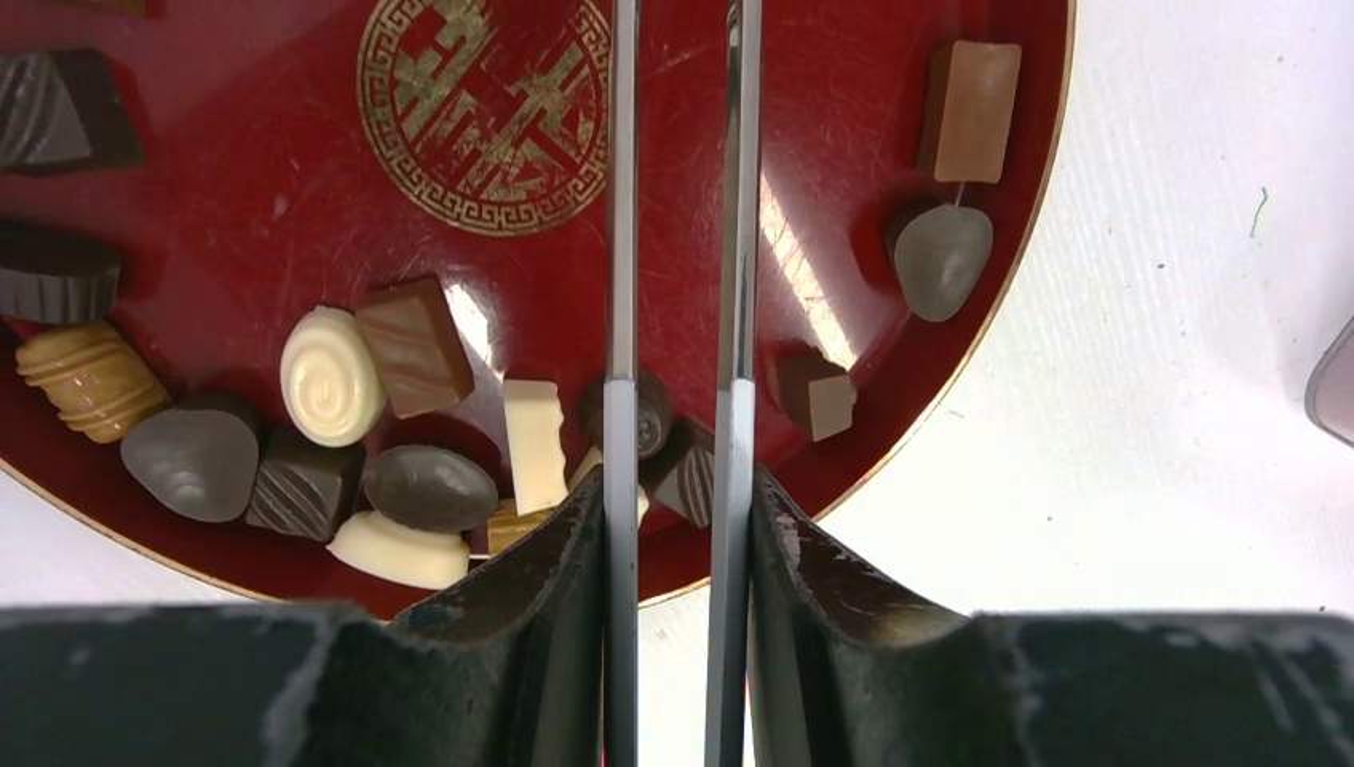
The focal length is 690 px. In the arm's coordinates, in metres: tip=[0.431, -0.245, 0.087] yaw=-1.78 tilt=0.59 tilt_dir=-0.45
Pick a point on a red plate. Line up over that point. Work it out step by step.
Red plate: at (289, 208)
Where the gripper would land: (648, 388)
Gap right in the image ≈ -0.094 m
Gap up in the image ≈ 0.053 m
Image right, in the arm's axes = (cos(yaw), sin(yaw)) = (cos(-1.78), sin(-1.78)) = (-0.208, -0.978)
Image up, in the arm's axes = (-sin(yaw), cos(yaw)) = (0.978, -0.208)
Move = gap right × image right + gap up × image up = -0.094 × (-0.208, -0.978) + 0.053 × (0.978, -0.208) = (0.071, 0.081) m
Goal = tip + move = (0.431, -0.245) + (0.071, 0.081) = (0.502, -0.164) m
Distance to move = √(0.071² + 0.081²) = 0.108 m
Lined up already (within 0.02 m)? 0.108 ≥ 0.02, so no
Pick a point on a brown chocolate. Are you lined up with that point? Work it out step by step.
Brown chocolate: at (406, 323)
Where the gripper would land: (648, 388)
Gap right in the image ≈ -0.064 m
Gap up in the image ≈ 0.023 m
Image right, in the arm's axes = (cos(yaw), sin(yaw)) = (cos(-1.78), sin(-1.78)) = (-0.208, -0.978)
Image up, in the arm's axes = (-sin(yaw), cos(yaw)) = (0.978, -0.208)
Move = gap right × image right + gap up × image up = -0.064 × (-0.208, -0.978) + 0.023 × (0.978, -0.208) = (0.036, 0.058) m
Goal = tip + move = (0.431, -0.245) + (0.036, 0.058) = (0.467, -0.187) m
Distance to move = √(0.036² + 0.058²) = 0.068 m
Lined up (within 0.02 m)? 0.068 ≥ 0.02, so no
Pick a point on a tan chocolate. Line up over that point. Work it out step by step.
Tan chocolate: at (77, 360)
Where the gripper would land: (648, 388)
Gap right in the image ≈ -0.144 m
Gap up in the image ≈ 0.018 m
Image right, in the arm's axes = (cos(yaw), sin(yaw)) = (cos(-1.78), sin(-1.78)) = (-0.208, -0.978)
Image up, in the arm's axes = (-sin(yaw), cos(yaw)) = (0.978, -0.208)
Move = gap right × image right + gap up × image up = -0.144 × (-0.208, -0.978) + 0.018 × (0.978, -0.208) = (0.048, 0.137) m
Goal = tip + move = (0.431, -0.245) + (0.048, 0.137) = (0.479, -0.108) m
Distance to move = √(0.048² + 0.137²) = 0.145 m
Lined up already (within 0.02 m)? 0.145 ≥ 0.02, so no
